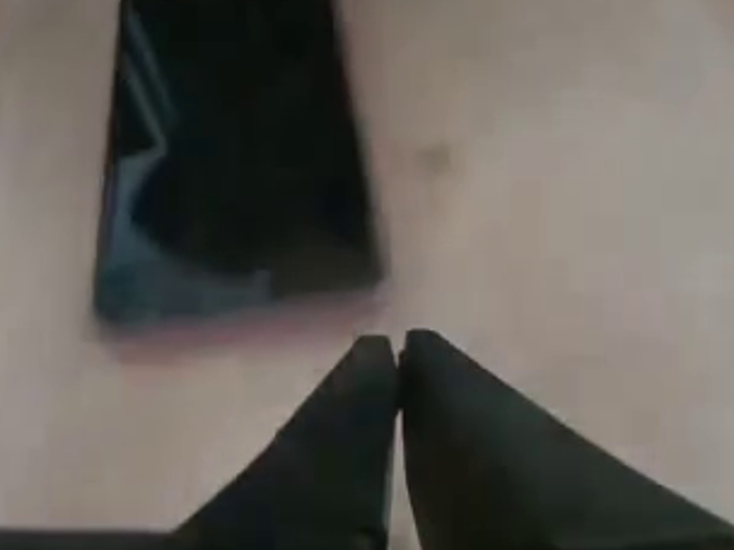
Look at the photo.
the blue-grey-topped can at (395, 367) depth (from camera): not in the image
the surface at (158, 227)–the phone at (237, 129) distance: 38 mm
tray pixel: not in frame
